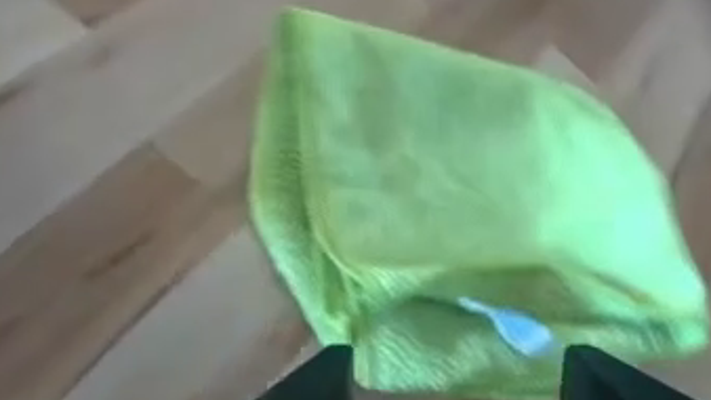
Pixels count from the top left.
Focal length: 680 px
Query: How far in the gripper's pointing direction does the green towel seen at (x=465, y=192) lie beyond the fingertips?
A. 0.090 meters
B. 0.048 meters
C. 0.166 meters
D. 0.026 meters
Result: C.
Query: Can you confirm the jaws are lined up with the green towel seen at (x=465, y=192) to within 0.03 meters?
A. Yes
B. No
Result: A.
